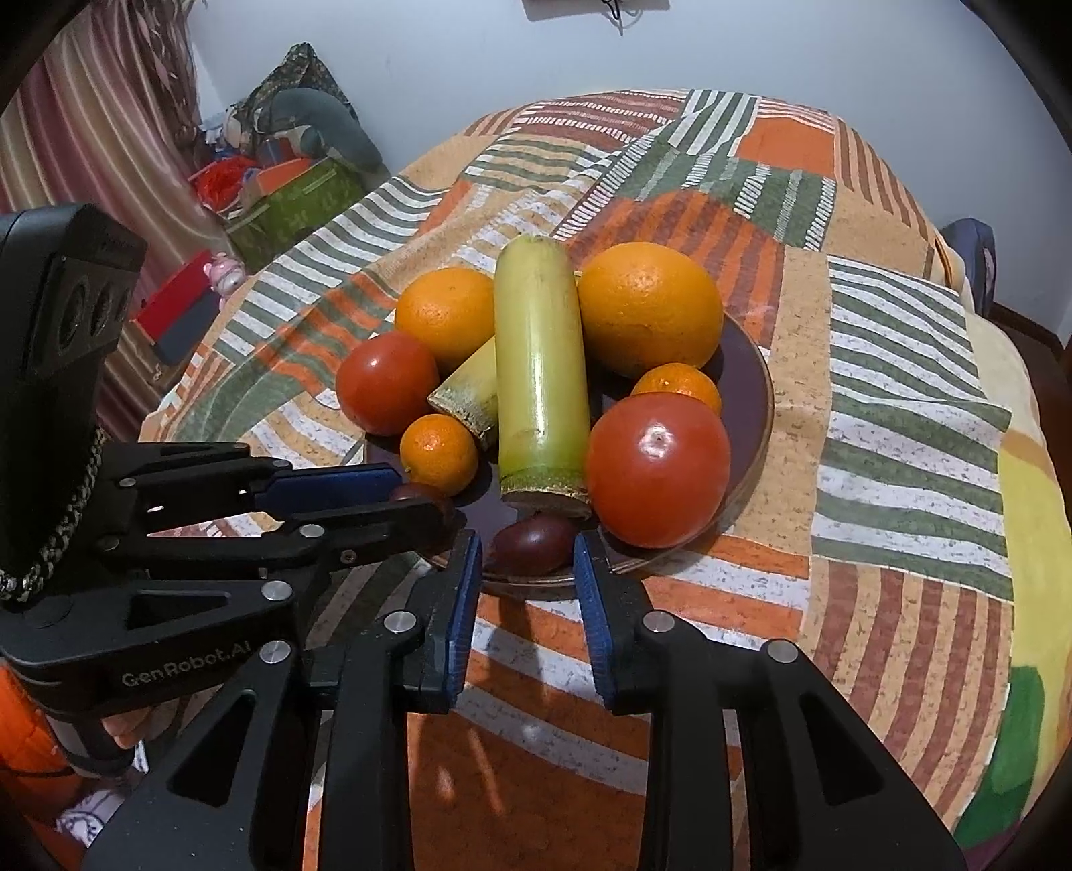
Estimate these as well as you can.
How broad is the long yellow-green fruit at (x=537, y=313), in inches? 1.3 inches.
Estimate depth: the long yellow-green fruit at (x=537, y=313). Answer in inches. 5.8 inches.
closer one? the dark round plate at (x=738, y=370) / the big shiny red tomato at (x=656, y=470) The big shiny red tomato.
